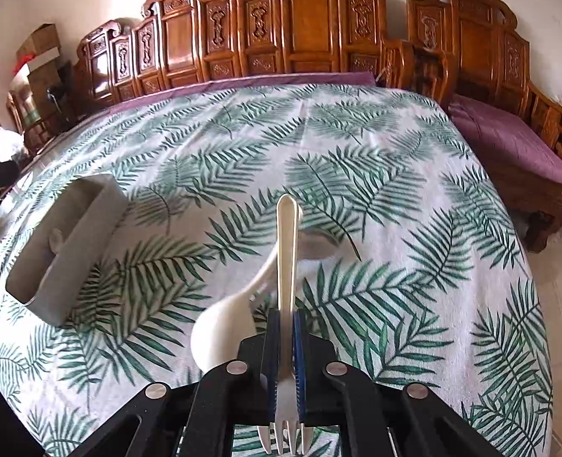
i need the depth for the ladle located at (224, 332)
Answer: I'd estimate 17.2 centimeters.
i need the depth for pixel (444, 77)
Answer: I'd estimate 52.7 centimeters.
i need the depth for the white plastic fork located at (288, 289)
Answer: I'd estimate 12.9 centimeters.
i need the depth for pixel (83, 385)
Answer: I'd estimate 15.9 centimeters.
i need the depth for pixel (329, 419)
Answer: I'd estimate 6.1 centimeters.
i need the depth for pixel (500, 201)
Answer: I'd estimate 26.8 centimeters.
